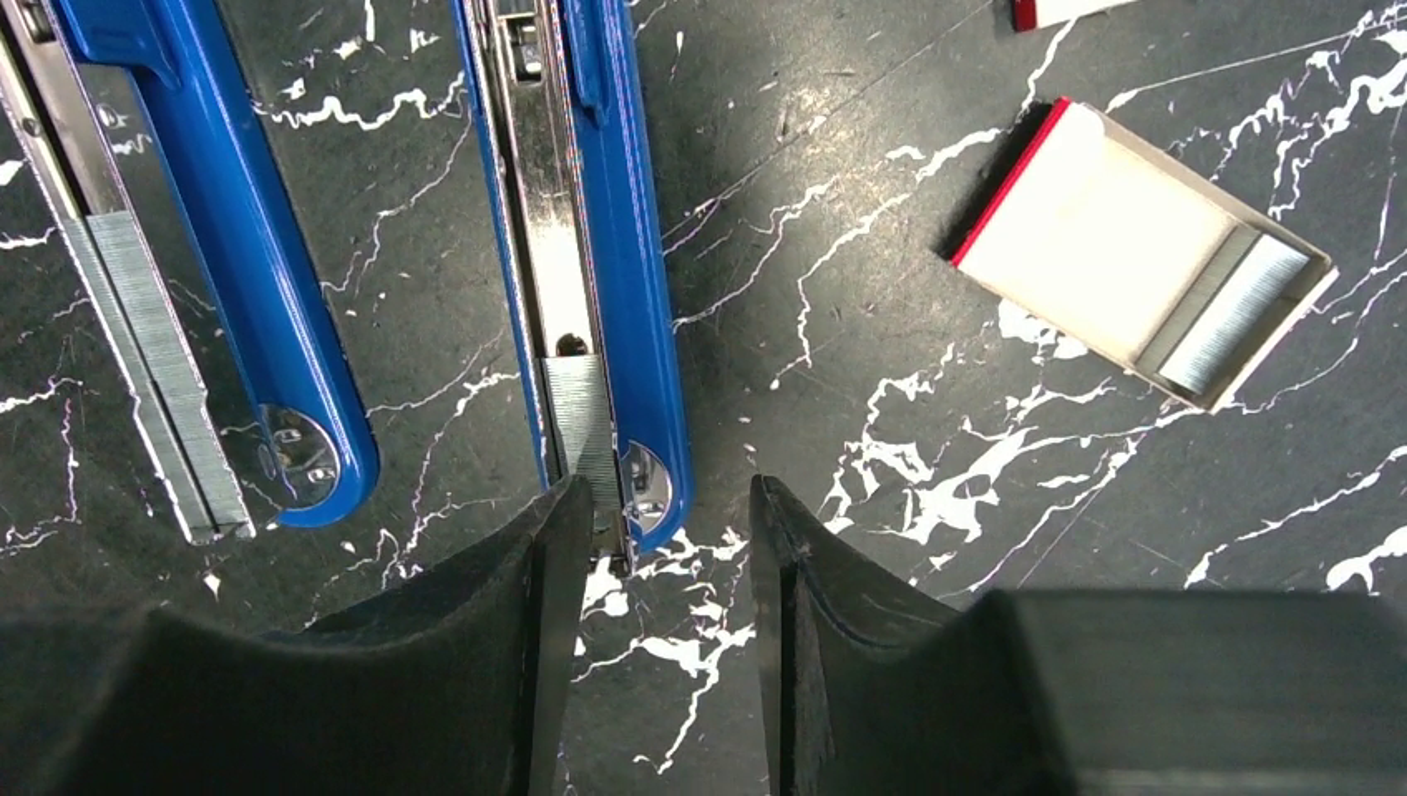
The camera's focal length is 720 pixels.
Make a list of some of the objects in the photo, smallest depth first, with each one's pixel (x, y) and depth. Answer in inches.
- blue stapler: [555, 88], 4.9 in
- blue stapler: [317, 451], 6.8 in

